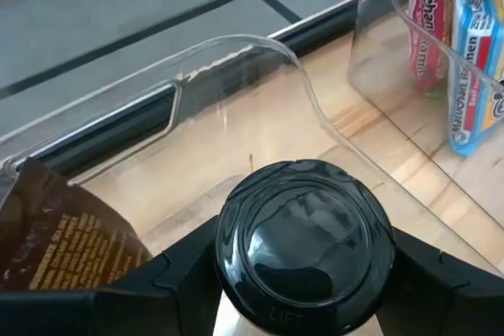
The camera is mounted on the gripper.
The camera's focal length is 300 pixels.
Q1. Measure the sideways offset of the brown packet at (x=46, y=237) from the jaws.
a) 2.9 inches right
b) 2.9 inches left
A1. b)

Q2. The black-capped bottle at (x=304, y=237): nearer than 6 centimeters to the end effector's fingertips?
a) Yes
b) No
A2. a)

